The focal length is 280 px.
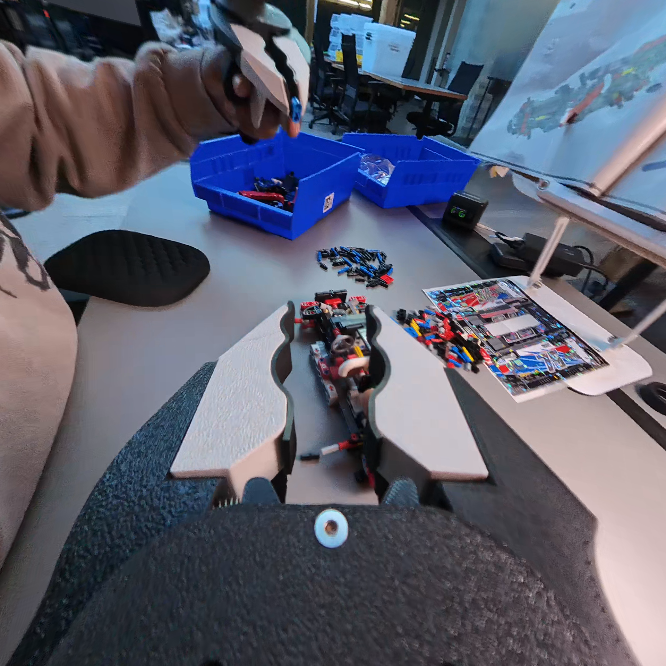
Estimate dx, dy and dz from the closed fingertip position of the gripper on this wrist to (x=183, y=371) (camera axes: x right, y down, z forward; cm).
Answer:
(-15.1, 5.4, 13.0)

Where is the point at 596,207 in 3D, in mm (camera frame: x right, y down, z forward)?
(283, -135, 301)

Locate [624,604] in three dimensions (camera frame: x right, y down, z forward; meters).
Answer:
(0.207, 0.193, 0.199)

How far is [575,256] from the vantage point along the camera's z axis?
0.496m

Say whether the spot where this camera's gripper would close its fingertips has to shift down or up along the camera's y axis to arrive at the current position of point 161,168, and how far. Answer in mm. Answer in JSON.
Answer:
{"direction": "up", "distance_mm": 219}

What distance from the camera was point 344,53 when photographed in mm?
2838

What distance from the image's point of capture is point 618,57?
308 mm

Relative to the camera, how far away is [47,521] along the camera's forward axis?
0.188m

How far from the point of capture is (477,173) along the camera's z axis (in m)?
3.727

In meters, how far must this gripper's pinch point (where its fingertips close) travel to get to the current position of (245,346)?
0.063

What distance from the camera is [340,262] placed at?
1.490ft

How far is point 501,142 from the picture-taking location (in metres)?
0.412

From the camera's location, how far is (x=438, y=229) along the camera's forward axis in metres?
0.616

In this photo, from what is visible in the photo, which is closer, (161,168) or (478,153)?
(161,168)

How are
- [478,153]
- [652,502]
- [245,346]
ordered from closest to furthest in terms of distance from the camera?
[245,346]
[652,502]
[478,153]

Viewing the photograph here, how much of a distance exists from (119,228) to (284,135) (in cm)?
41.8

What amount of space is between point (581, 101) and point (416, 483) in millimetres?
492

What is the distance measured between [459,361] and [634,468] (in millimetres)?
186

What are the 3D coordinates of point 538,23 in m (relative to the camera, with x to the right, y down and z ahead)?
(2.646, -3.993, 3.603)

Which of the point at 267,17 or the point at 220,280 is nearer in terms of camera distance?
the point at 267,17

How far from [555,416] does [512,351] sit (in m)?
0.091

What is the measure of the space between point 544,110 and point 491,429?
49.7 cm

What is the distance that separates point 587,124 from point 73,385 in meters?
0.606

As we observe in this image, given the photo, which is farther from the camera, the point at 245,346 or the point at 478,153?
the point at 478,153

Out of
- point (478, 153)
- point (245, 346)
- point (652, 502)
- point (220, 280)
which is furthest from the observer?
point (478, 153)

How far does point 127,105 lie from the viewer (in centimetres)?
33.2

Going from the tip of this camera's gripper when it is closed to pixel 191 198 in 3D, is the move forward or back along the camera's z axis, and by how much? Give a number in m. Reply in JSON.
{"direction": "forward", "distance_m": 0.398}
